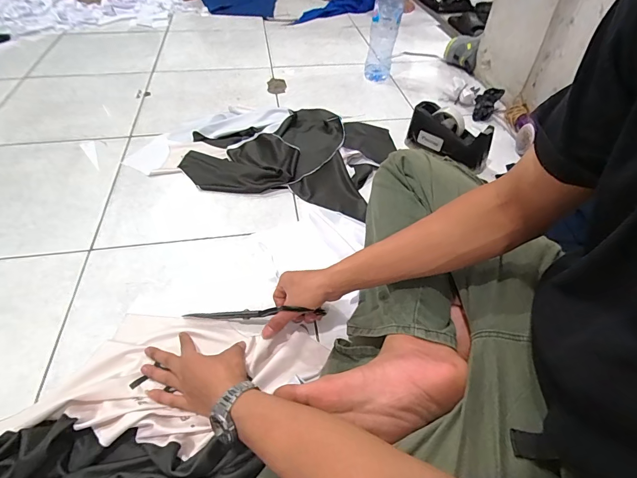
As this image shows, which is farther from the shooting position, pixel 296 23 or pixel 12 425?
pixel 296 23

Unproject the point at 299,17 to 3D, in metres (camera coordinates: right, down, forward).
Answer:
(-0.087, -0.993, 1.616)

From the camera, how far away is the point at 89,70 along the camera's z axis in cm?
120.9

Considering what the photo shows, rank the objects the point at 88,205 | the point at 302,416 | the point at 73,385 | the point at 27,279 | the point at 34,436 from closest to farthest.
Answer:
the point at 302,416
the point at 34,436
the point at 73,385
the point at 27,279
the point at 88,205

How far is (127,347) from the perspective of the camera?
0.544 meters

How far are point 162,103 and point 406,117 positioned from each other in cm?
69.7

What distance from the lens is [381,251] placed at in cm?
48.5

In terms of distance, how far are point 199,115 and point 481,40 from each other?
920 millimetres

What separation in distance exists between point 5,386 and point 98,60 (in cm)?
116.6

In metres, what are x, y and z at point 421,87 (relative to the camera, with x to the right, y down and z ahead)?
(0.326, -0.480, 1.143)

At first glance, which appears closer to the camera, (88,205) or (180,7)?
(88,205)

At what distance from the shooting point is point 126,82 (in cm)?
115.8

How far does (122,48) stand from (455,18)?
4.757ft

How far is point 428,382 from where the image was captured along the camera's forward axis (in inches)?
15.75

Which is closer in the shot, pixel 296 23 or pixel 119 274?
pixel 119 274

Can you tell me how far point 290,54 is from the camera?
129.3 cm

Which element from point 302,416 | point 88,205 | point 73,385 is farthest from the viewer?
point 88,205

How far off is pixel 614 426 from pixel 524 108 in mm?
981

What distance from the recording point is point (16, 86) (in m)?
1.118

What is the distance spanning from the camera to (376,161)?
2.760ft

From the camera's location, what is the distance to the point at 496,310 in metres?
0.461

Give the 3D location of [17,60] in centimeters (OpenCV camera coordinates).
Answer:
(-105.2, -62.4, 126.1)

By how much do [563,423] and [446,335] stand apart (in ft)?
0.531
